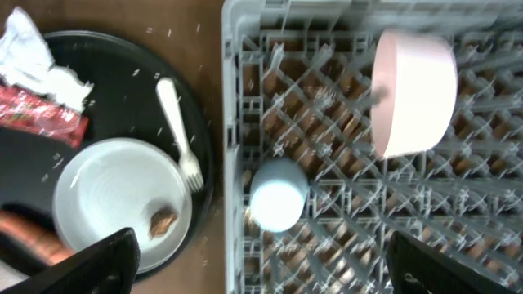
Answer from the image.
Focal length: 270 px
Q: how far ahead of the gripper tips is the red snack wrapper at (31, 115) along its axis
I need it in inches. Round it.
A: 11 in
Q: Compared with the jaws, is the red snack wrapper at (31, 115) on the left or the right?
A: Left
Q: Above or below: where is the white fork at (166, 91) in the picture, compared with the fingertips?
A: Above
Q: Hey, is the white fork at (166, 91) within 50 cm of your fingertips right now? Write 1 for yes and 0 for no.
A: 1
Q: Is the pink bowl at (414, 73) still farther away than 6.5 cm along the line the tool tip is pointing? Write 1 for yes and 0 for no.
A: 1
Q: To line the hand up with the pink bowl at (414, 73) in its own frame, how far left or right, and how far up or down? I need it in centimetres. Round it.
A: 12 cm to the right, 4 cm up
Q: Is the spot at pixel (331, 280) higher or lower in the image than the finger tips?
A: Lower
